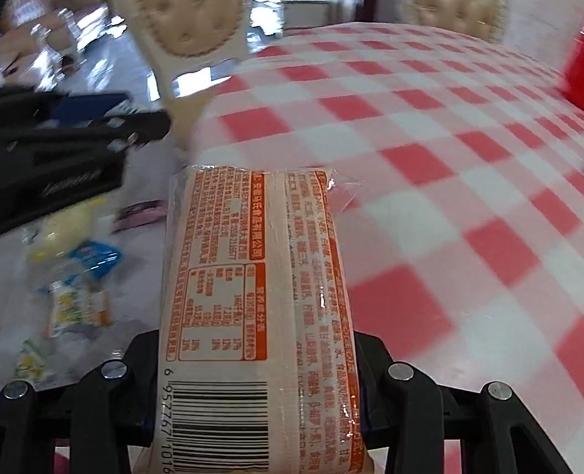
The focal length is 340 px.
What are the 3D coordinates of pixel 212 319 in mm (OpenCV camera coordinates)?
(-20, 21, 83)

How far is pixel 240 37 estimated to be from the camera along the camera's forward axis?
3.527ft

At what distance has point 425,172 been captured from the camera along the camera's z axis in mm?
285

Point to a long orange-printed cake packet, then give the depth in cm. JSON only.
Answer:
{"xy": [257, 297], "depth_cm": 8.8}

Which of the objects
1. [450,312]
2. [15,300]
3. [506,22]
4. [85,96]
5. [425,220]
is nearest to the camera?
[85,96]

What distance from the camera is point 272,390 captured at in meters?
0.074

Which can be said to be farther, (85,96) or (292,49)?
(292,49)

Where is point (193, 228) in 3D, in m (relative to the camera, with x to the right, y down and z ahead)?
(-0.029, -0.002, 0.099)

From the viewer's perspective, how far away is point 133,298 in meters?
0.320

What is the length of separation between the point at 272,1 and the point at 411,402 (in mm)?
3428

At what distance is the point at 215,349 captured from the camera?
79 millimetres

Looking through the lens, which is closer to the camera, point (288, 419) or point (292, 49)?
point (288, 419)

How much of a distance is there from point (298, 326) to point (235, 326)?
1.6cm

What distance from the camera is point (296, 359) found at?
79 mm

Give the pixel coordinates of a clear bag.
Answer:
[74,286]

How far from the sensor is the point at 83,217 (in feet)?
1.126

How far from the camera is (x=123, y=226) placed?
0.377 m

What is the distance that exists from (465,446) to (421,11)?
1.459 m

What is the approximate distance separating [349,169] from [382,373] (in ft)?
0.719
